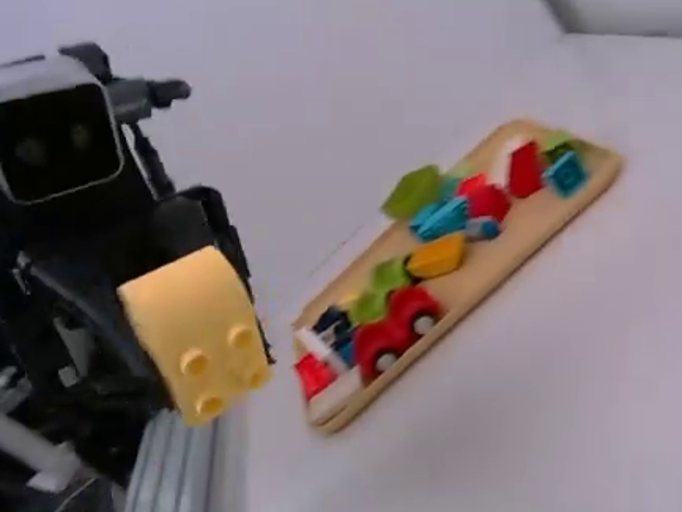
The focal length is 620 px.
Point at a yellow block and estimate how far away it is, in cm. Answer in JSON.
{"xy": [191, 314], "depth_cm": 18.6}
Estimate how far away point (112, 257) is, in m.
0.231
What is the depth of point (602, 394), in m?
0.388
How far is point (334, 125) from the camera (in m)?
0.805
